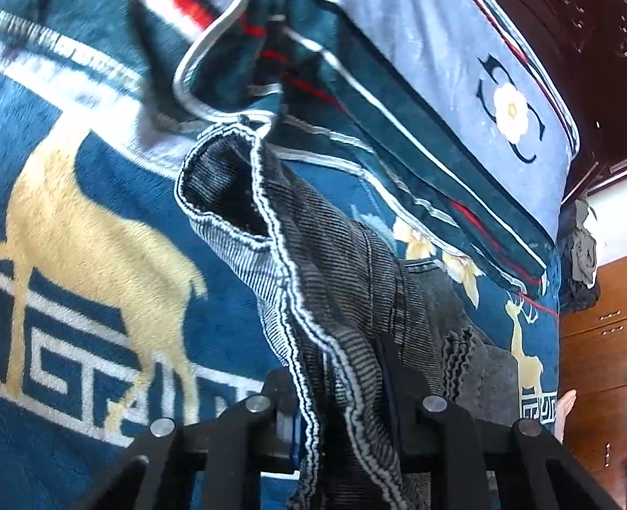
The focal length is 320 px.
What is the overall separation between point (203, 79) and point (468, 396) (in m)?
0.376

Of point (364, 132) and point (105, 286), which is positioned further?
point (364, 132)

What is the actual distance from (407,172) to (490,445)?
0.330m

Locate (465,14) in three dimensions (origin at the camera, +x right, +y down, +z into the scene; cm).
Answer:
(18.8, -31.7, 29.0)

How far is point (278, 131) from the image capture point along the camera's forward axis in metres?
0.251

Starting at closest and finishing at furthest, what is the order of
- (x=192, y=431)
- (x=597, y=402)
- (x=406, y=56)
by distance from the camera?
(x=192, y=431) < (x=406, y=56) < (x=597, y=402)

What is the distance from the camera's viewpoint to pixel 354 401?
77mm

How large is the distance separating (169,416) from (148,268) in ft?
0.283

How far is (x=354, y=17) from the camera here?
0.770 ft

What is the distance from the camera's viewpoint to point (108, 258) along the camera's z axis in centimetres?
15.6

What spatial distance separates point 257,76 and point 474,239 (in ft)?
1.149

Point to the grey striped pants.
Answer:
(329,277)

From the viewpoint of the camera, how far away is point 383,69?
0.909 feet

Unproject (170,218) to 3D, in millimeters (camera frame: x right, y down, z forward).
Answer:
(-92, -23, 189)

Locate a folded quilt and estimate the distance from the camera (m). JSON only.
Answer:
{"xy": [432, 61], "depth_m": 0.291}

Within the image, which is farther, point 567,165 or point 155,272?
point 567,165

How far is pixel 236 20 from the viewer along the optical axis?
0.179 metres

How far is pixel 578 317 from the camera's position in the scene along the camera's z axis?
1219 millimetres

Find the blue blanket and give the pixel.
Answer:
(40, 319)

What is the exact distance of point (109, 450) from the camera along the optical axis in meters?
0.118
